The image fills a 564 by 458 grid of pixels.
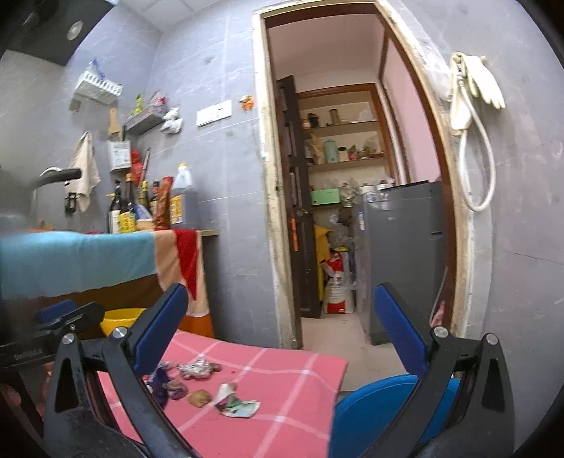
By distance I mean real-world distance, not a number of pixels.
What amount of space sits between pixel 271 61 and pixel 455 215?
105.0cm

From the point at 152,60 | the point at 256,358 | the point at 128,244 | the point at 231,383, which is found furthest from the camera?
the point at 152,60

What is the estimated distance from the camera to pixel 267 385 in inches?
9.90

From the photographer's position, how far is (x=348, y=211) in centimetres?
158.6

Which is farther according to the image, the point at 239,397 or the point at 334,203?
the point at 334,203

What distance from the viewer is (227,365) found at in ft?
1.05

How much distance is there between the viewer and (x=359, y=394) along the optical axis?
0.28m

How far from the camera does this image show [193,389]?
0.24m

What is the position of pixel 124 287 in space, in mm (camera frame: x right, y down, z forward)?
(-375, 156, 417)

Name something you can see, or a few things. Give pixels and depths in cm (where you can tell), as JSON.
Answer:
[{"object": "blue bin", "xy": [367, 409]}, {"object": "packet", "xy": [240, 405], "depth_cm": 20.9}]

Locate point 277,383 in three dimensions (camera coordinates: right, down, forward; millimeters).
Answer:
(0, 233, 253)

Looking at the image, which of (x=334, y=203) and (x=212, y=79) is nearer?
(x=212, y=79)

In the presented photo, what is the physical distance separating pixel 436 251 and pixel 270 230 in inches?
34.32

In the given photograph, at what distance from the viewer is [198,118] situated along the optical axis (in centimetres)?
84.1

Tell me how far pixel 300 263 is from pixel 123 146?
135.8 centimetres

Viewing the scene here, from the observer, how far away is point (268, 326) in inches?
30.22

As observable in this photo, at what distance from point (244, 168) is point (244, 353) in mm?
626

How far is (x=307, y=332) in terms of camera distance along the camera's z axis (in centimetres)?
131.7
